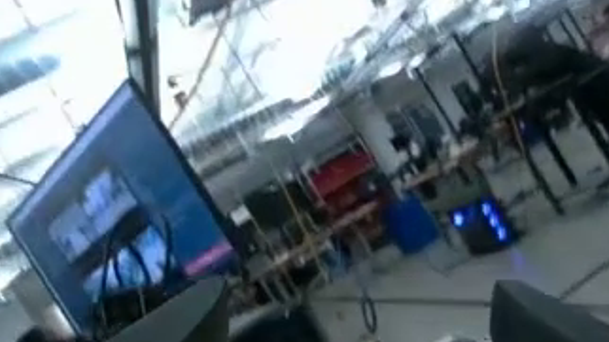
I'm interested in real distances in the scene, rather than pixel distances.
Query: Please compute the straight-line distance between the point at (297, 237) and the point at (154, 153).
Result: Roughly 5.261 meters.
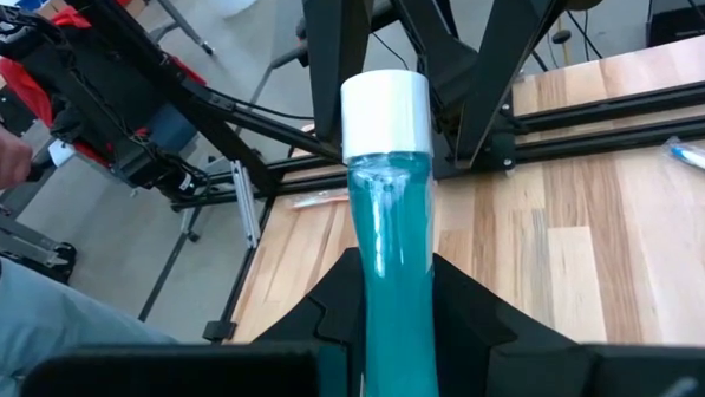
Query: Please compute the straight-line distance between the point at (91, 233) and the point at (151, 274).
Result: Roughly 0.959 meters.
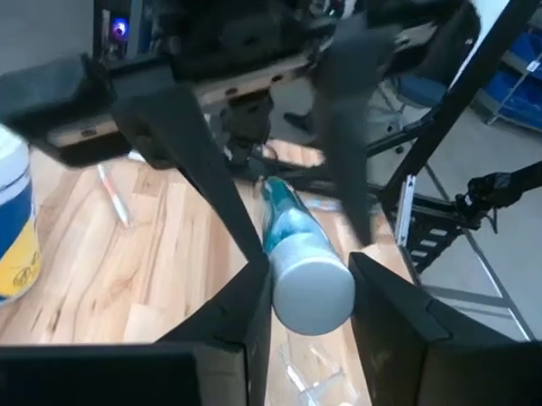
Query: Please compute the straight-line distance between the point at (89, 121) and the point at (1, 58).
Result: Roughly 2.829 meters.
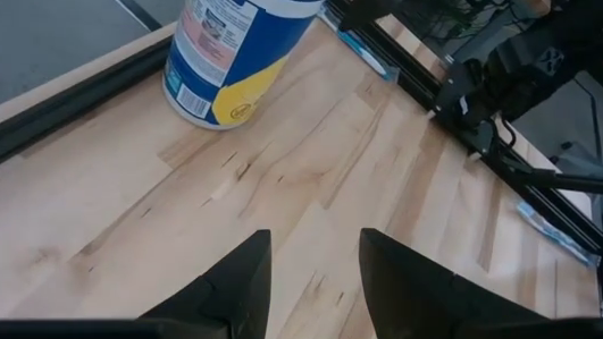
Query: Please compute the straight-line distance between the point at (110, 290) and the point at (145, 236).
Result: Roughly 0.053 meters.
